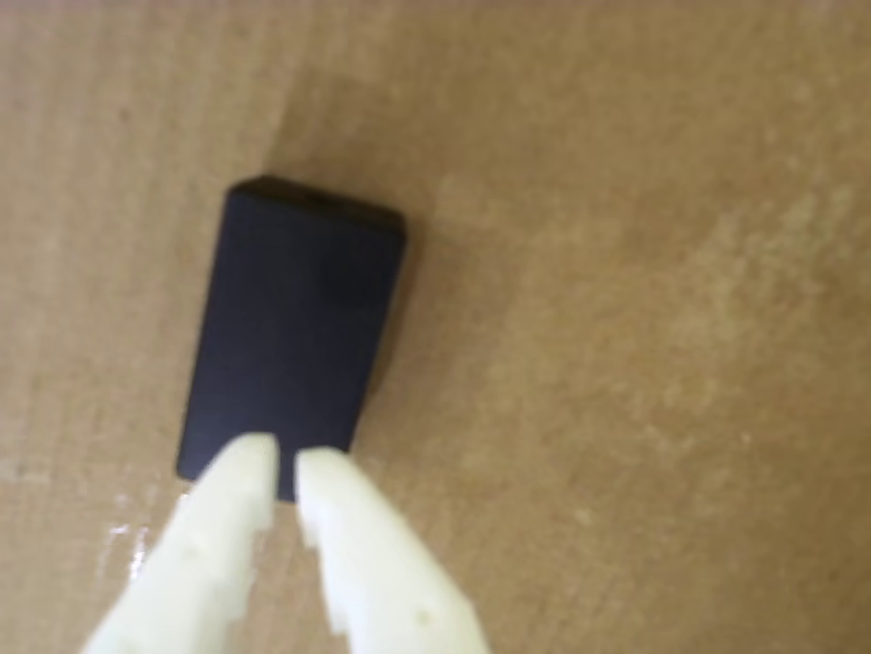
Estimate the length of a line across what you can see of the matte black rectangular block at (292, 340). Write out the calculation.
Real size ≈ 1.8 cm
Edges: (202, 322), (373, 358)
Size in pixels = √((373 - 202)² + (358 - 322)²) = 175 px
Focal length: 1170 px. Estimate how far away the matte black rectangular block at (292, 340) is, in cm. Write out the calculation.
Distance = focal length × real size / size in pixels = 1170 × 1.8 / 175 = 12.0 cm
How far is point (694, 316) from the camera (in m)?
0.143
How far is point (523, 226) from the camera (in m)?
0.137
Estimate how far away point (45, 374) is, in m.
0.143
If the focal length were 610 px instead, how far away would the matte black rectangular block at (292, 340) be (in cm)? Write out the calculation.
Distance = focal length × real size / size in pixels = 610 × 1.8 / 175 = 6.3 cm
